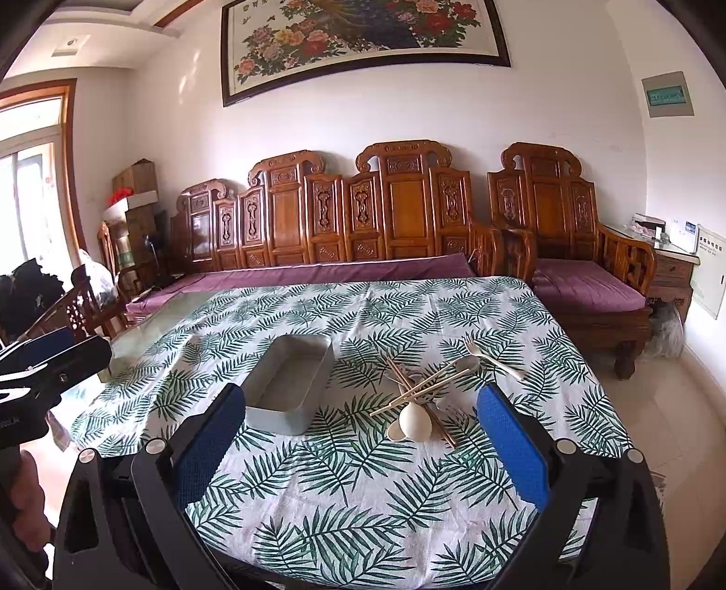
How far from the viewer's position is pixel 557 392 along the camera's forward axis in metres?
0.381

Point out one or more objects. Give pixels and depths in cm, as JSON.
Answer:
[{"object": "cream spoon", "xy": [412, 423], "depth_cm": 35.2}, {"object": "pale fork", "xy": [491, 358], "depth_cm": 48.9}, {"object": "matching armchair", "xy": [576, 255], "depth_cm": 127.0}]

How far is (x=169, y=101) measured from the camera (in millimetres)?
1480

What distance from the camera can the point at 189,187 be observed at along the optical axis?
5.685 ft

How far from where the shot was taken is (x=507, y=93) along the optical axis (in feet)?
3.789

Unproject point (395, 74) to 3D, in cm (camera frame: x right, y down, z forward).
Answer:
(18.2, -125.6, 124.9)

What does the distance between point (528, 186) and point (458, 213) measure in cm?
45.0

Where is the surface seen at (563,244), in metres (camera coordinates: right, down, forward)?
(1.113, -0.295, 1.285)

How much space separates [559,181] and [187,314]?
1.886 meters

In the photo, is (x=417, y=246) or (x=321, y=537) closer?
(x=321, y=537)

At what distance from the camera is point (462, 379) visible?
1.511 ft

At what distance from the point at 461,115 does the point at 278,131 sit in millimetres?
1078

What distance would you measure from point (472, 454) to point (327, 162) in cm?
160.5

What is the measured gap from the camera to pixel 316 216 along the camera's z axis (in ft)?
5.179

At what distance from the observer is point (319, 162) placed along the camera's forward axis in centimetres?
150.2

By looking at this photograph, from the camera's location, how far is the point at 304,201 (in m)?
1.575

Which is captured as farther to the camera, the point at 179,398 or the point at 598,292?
the point at 598,292

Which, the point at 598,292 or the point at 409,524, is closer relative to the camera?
the point at 409,524
